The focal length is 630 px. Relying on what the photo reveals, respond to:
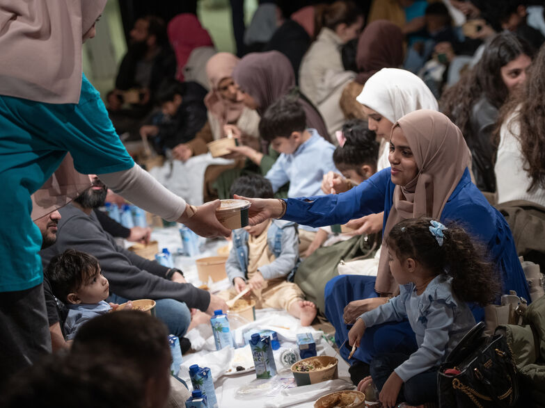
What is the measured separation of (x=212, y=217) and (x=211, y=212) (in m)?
0.02

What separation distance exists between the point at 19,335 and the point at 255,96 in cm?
409

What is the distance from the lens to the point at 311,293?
3514 millimetres

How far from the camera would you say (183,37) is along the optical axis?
7.85m

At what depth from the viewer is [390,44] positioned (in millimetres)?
5337

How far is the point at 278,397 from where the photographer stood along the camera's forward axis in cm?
266

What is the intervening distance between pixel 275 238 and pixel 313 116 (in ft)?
5.54

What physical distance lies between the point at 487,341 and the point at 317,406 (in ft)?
2.27

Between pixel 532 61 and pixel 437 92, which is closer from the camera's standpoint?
pixel 532 61

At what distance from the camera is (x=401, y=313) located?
250cm

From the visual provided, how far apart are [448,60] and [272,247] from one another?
9.55ft

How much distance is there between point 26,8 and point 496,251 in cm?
183

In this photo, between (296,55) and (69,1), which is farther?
(296,55)

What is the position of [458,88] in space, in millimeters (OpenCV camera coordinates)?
(1269, -789, 4315)

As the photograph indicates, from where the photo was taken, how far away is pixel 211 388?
8.63ft

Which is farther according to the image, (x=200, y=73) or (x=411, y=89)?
(x=200, y=73)

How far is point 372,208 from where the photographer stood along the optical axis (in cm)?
282

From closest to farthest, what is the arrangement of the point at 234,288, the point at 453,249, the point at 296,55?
1. the point at 453,249
2. the point at 234,288
3. the point at 296,55

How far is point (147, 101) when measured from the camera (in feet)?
24.9

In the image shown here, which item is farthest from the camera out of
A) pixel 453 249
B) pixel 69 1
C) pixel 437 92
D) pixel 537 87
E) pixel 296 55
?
pixel 296 55

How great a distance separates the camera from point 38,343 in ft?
5.94

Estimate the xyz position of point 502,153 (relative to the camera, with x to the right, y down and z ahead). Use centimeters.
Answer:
(124, -27, 340)

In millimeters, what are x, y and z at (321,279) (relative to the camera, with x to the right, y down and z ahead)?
(267, 416, 3459)
